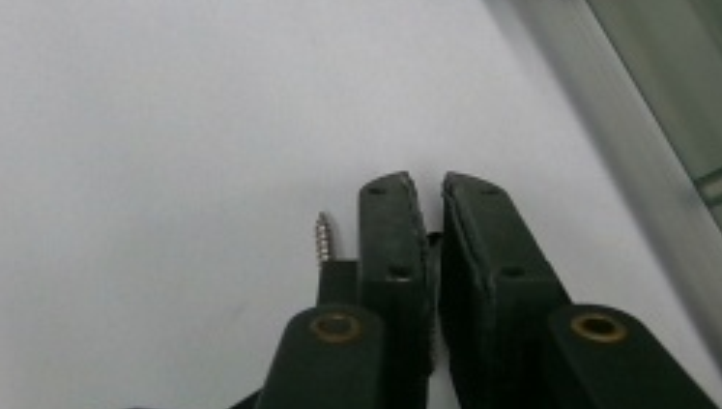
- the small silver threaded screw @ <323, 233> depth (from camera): 0.114 m
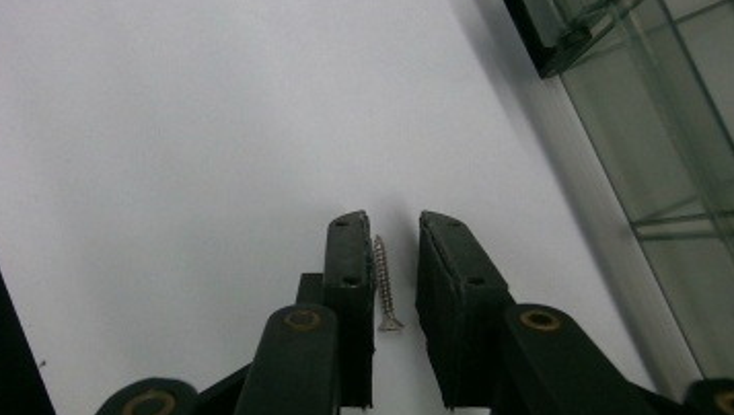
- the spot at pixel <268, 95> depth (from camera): 0.122 m
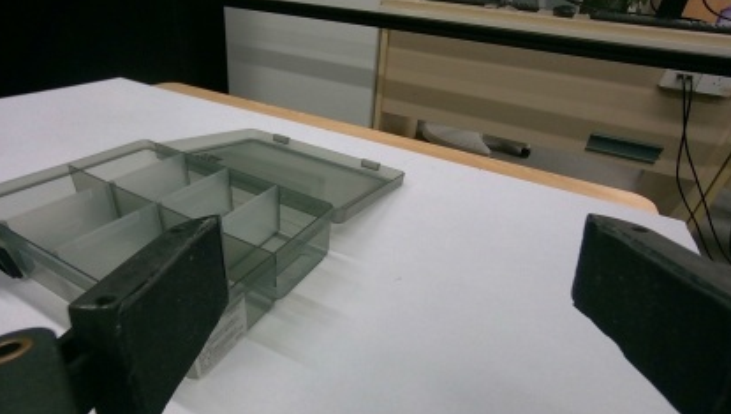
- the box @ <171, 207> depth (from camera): 0.258 m
